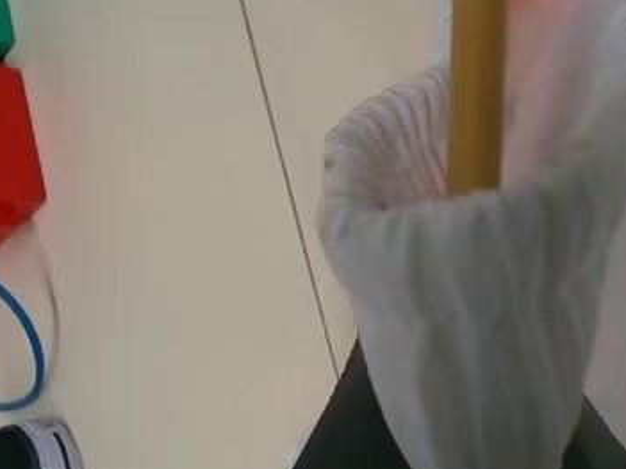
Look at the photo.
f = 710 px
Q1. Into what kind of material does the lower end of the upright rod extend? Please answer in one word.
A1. Fabric.

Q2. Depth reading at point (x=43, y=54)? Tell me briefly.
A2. Estimated at 47.6 cm.

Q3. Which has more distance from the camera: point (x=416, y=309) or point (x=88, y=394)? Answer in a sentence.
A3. Point (x=88, y=394) is farther.

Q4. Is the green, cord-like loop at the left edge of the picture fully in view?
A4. The loop is blue, and it is only partly in view.

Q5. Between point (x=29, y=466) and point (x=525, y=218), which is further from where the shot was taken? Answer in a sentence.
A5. My answer is point (x=29, y=466).

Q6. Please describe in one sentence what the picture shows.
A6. A piece of white, ribbed fabric is seen close up with a yellowish-brown rod extending into its opening, above a pale surface with a red object, a blue loop and a black-and-white object along the left side.

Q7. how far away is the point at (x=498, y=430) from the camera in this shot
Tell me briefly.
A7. 6.3 cm or so.

